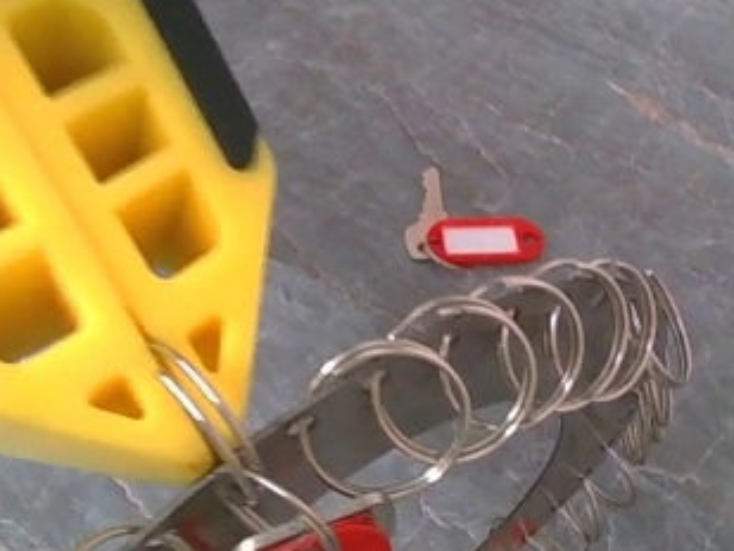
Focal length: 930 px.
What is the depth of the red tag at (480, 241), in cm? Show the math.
Real size ~ 4.8 cm
Opposite edges: (426, 241), (542, 241)
Apparent size = 542 - 426 = 116 px
Distance from the camera = focal length * real size / apparent size = 930 * 4.8 / 116 = 38.5 cm
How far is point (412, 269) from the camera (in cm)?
37.8
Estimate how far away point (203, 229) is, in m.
0.118
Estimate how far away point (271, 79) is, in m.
0.454
